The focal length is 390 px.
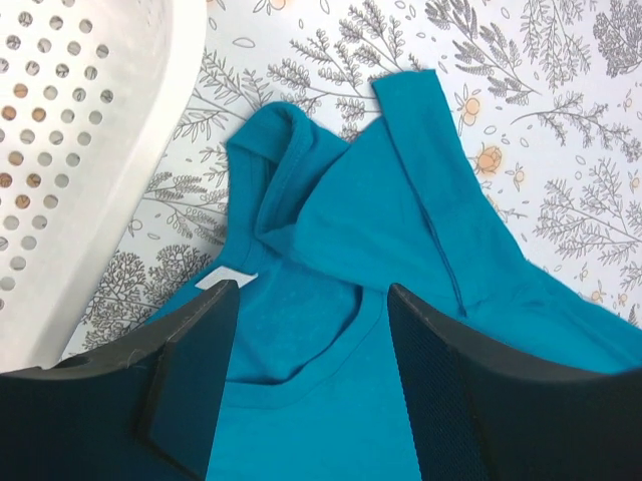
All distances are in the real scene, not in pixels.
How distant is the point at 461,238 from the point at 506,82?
10.8 cm

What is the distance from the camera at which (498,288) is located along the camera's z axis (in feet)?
0.93

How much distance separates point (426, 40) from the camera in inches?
9.38

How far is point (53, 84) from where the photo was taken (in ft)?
0.61

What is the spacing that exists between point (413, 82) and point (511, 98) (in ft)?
0.25

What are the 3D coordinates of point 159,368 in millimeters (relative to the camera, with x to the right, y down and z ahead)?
(-31, 25, 78)

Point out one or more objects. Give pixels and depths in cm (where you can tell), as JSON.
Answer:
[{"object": "white label", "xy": [220, 274]}, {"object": "teal shirt", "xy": [401, 261], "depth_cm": 25.1}]

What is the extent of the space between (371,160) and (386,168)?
0.01 m

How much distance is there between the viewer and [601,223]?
12.24 inches

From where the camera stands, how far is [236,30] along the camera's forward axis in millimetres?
207

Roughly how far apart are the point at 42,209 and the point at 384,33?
0.691 feet

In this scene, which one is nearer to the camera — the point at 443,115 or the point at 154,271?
the point at 154,271

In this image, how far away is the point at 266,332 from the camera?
0.799ft

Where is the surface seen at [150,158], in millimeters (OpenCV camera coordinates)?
(-52, -28, 127)

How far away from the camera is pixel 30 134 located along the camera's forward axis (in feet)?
0.62

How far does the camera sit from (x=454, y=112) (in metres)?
0.25

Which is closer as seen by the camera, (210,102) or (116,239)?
(116,239)

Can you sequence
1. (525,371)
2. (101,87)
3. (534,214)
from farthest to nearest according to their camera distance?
1. (534,214)
2. (101,87)
3. (525,371)
